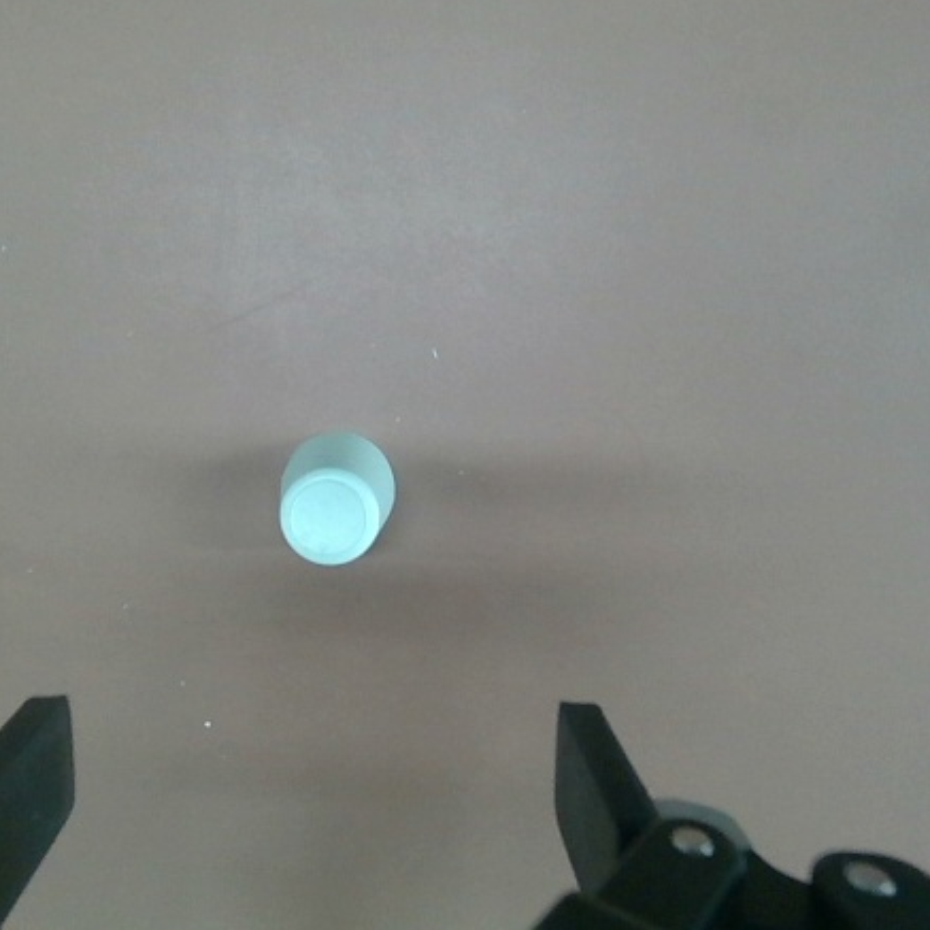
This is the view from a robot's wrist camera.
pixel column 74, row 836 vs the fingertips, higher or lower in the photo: Lower.
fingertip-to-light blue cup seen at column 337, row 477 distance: 29.6 cm.
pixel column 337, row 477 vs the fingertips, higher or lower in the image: Higher.
